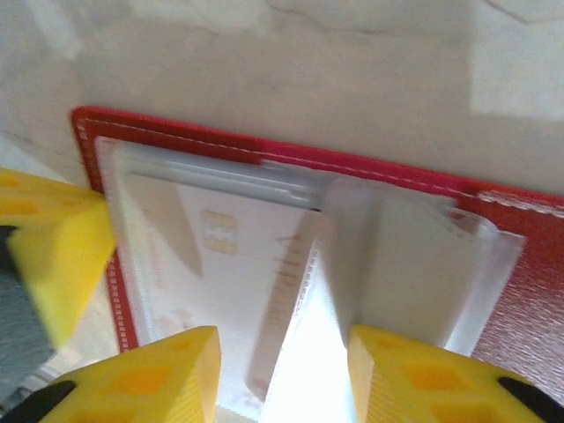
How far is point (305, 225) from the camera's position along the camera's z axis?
81mm

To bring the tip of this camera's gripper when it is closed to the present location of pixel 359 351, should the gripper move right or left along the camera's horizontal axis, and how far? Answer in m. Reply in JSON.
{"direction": "right", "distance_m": 0.017}

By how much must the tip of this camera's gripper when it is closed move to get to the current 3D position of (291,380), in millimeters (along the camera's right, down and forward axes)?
(3, 17, 15)

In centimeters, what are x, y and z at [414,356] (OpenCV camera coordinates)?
(2.8, 3.0, 7.1)

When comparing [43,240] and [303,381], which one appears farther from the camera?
[303,381]

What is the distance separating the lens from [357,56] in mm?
66

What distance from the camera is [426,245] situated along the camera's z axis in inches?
2.90

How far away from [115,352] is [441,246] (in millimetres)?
153

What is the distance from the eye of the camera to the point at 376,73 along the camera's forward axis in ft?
0.217

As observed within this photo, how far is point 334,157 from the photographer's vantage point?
0.246 ft

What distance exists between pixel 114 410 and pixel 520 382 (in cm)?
7.1

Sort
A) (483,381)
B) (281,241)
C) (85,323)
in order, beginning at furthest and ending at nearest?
1. (85,323)
2. (281,241)
3. (483,381)

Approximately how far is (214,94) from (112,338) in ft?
0.420

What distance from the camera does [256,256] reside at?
0.089 m

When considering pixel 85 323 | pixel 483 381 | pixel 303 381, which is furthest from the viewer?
pixel 85 323

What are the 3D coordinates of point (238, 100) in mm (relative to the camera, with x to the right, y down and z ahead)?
(-9, -26, 79)

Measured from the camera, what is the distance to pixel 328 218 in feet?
0.257

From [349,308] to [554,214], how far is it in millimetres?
47

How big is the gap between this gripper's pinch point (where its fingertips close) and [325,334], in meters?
0.012

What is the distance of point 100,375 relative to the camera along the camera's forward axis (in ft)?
0.215

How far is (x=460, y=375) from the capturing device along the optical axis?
0.065m

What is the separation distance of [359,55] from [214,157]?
4.0cm

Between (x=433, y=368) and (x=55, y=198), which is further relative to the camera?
(x=55, y=198)

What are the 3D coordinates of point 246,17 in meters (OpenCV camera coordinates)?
(-0.006, -0.040, 0.070)

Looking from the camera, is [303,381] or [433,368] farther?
[303,381]

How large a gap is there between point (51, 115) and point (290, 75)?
0.253 feet

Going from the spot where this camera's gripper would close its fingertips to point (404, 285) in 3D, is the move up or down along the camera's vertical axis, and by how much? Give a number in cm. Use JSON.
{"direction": "up", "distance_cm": 1.8}
